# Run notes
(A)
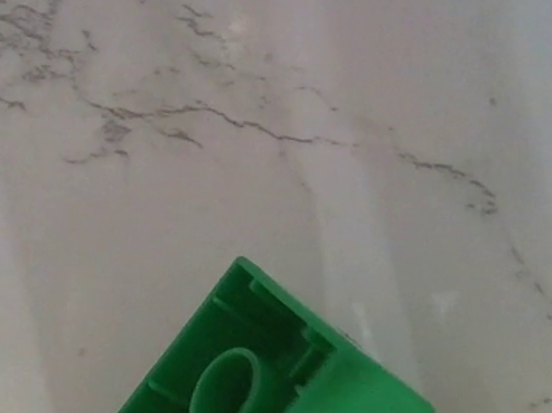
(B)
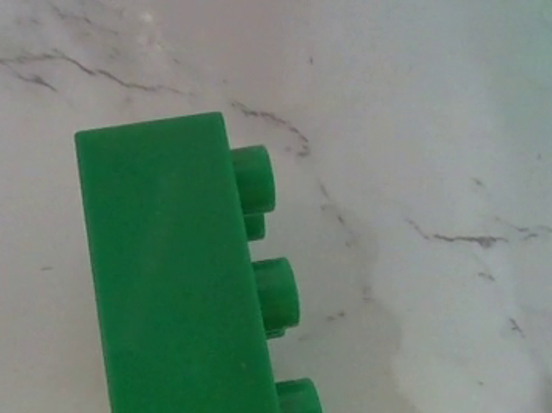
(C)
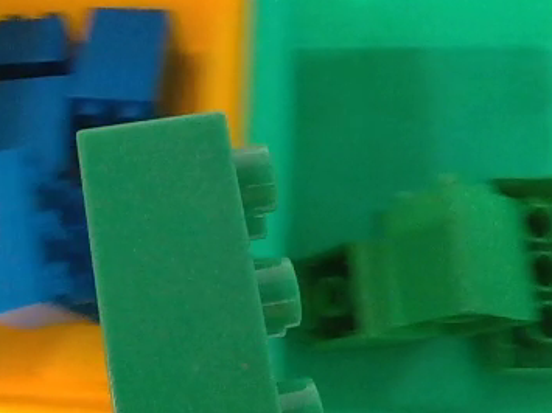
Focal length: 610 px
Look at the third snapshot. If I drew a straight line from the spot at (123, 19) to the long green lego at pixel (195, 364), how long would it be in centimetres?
18.7 centimetres.
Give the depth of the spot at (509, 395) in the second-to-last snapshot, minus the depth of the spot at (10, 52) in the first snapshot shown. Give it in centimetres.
-2.5 centimetres.
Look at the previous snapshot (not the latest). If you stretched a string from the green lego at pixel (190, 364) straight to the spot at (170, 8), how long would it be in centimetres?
8.5 centimetres.
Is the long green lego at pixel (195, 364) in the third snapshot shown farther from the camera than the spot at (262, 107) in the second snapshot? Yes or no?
No.
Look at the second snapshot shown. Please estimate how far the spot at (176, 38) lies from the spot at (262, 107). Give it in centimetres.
2.4 centimetres.
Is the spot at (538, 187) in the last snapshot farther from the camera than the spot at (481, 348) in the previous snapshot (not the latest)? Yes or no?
Yes.
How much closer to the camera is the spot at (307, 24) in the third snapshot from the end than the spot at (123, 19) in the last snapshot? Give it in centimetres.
10.9 centimetres.
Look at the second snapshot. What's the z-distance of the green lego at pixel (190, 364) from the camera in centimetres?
6.8 centimetres.
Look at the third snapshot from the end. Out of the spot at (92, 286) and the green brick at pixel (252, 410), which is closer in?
The green brick at pixel (252, 410).
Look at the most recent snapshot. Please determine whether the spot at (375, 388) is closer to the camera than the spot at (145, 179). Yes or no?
No.
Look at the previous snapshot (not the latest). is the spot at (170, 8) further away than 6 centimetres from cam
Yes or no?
Yes.
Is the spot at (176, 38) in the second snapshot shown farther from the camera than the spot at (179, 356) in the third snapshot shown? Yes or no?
Yes.
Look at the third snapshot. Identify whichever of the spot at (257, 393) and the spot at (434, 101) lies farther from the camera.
The spot at (434, 101).
